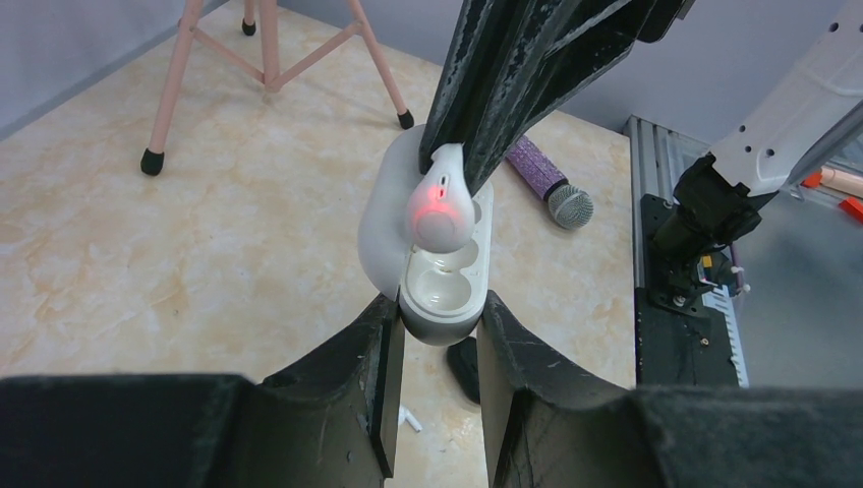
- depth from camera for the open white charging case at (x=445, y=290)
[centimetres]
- 12 centimetres.
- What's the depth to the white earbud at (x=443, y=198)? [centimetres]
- 10 centimetres.
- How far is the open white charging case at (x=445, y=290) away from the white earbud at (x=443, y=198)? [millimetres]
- 31 millimetres.
